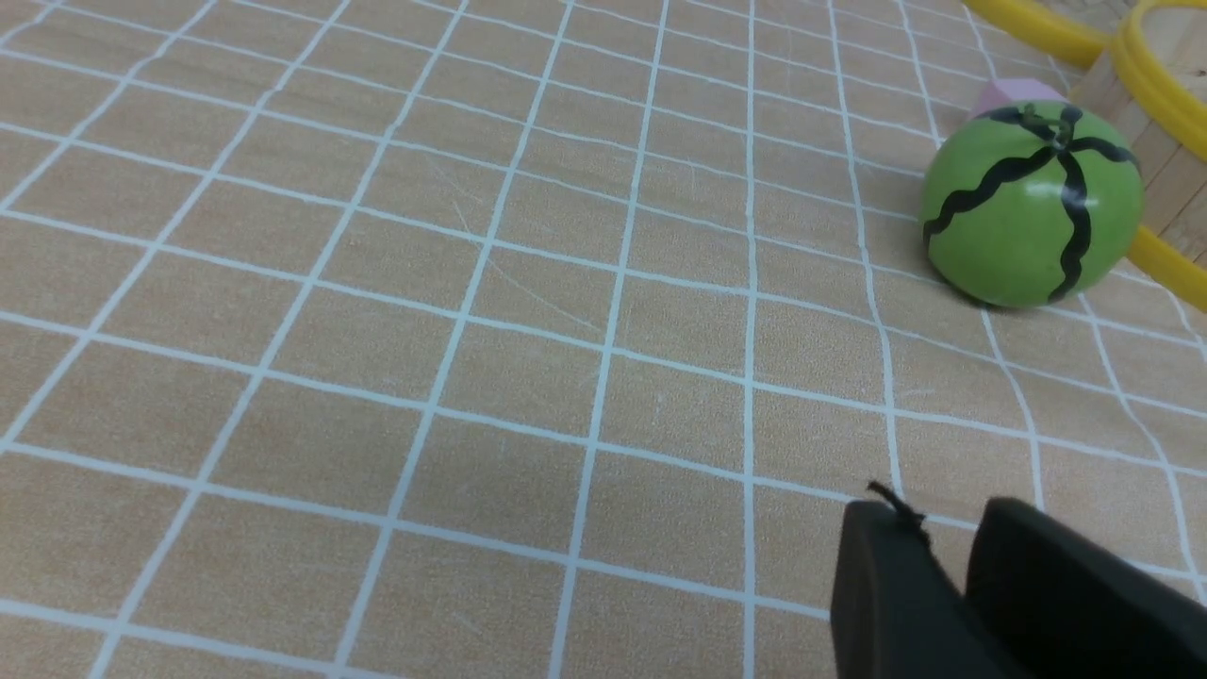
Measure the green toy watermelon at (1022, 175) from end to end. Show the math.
Physical size ≈ 7.2 cm
Endpoints: (1003, 107), (1058, 299)
Size in pixels = √((1058 - 1003)² + (299 - 107)²) = 200 px
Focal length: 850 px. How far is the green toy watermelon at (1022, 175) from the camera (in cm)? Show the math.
Distance = focal length · physical size / size in pixels = 850 · 7.2 / 200 = 30.6 cm
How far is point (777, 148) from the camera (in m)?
0.385
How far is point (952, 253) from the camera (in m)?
0.318
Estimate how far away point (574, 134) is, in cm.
35.5
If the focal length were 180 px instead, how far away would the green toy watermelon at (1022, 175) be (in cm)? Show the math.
Distance = focal length · physical size / size in pixels = 180 · 7.2 / 200 = 6.5 cm
